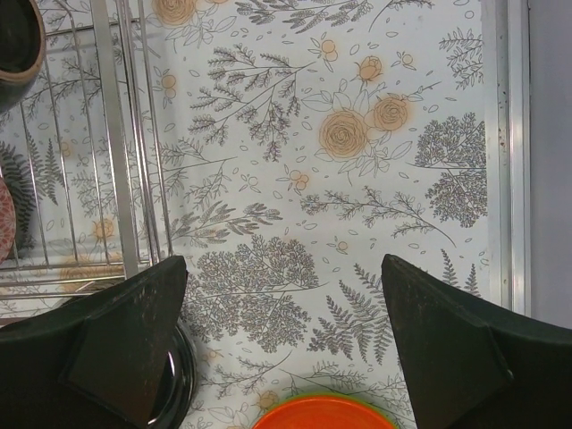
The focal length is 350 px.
Give me the fingertip distance to the orange plate at (324,411). Use inches.
8.5 inches.
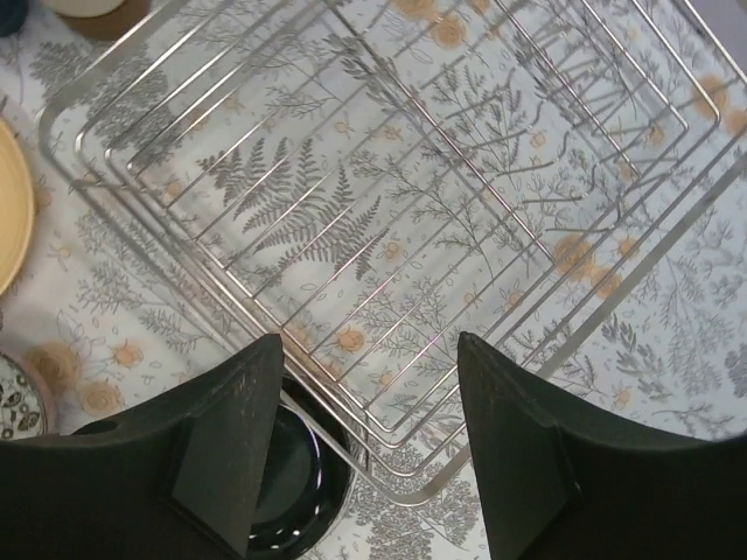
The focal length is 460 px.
Give me the fingertip distance to the tan-yellow plate at (16,191). Use inches.
12.8 inches.
